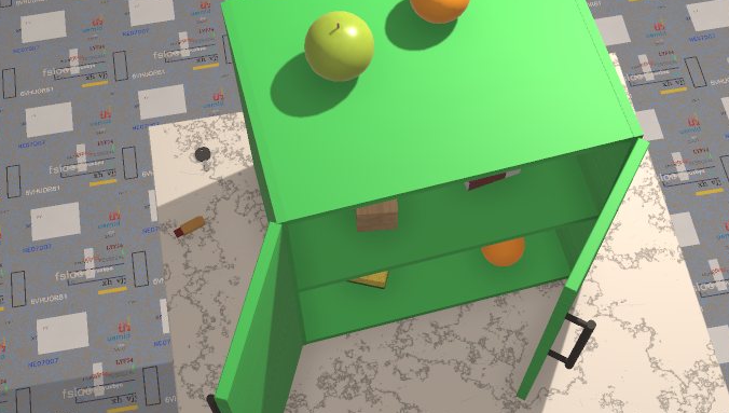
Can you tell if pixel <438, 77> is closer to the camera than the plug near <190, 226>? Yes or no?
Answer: yes
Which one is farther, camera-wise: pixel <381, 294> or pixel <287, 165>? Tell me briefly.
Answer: That would be pixel <381, 294>.
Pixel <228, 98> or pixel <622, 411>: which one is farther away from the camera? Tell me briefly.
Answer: I think pixel <228, 98>.
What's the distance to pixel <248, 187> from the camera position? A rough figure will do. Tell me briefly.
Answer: Somewhere near 5 ft.
